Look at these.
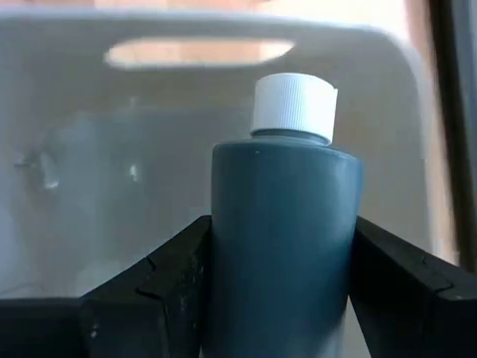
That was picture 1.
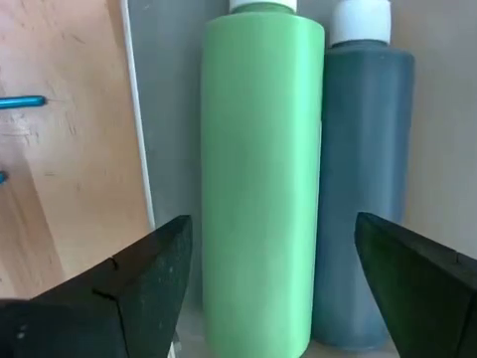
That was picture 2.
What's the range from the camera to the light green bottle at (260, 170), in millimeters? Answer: ~112 mm
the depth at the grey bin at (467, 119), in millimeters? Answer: ~131 mm
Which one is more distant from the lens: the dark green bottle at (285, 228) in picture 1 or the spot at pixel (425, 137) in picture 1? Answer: the spot at pixel (425, 137) in picture 1
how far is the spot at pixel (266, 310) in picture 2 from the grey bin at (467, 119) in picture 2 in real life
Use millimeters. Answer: ~114 mm
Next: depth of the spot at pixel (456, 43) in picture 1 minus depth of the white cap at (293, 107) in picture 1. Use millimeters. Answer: ~131 mm
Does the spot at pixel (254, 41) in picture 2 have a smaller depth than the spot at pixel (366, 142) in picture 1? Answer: yes
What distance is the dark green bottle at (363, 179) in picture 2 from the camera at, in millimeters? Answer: ~130 mm
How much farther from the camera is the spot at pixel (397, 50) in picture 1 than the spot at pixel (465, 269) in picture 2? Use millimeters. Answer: 146 mm
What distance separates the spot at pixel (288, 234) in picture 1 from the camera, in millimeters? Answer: ~80 mm
